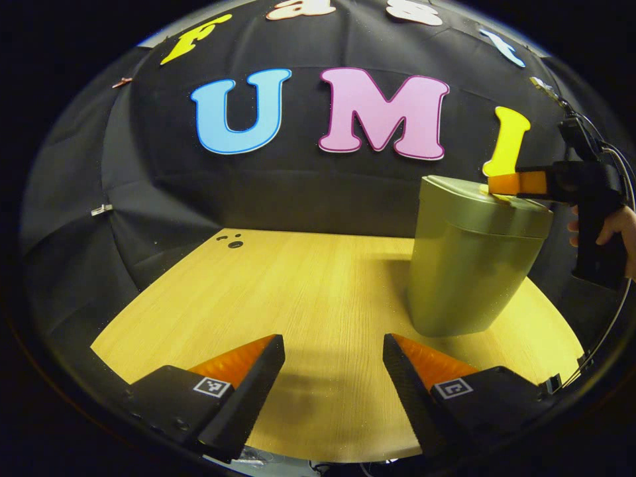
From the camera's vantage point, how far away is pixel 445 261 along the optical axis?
0.821 ft

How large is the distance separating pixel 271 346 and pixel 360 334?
0.268 metres

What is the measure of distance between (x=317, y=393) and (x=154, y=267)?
0.874 m

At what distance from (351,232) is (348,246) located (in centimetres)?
6.8

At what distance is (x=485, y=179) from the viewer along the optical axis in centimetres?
44.6

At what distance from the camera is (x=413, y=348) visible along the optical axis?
4.55 inches

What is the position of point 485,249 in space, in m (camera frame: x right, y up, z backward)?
(0.209, -0.014, -0.205)

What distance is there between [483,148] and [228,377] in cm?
70.6

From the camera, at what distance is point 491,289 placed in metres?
0.230

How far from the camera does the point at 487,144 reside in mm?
393

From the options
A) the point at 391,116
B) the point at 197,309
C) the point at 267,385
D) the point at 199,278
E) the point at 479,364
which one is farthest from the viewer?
the point at 199,278

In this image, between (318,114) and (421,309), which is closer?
(421,309)

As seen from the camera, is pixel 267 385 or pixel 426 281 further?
pixel 426 281

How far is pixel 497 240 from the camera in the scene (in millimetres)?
194

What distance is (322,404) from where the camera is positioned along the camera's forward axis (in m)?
0.211

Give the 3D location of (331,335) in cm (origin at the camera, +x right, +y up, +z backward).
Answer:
(2.3, -20.1, -35.0)

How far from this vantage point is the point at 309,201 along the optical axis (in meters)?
0.674

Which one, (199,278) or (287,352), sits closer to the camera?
(287,352)

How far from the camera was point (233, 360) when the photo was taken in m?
0.103

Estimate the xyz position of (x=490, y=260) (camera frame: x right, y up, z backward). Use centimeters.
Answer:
(22.6, -3.0, -20.9)

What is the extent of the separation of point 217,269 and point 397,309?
19.52 inches

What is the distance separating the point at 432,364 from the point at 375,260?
515 mm

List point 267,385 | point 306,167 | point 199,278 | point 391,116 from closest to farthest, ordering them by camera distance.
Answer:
point 267,385 → point 391,116 → point 199,278 → point 306,167
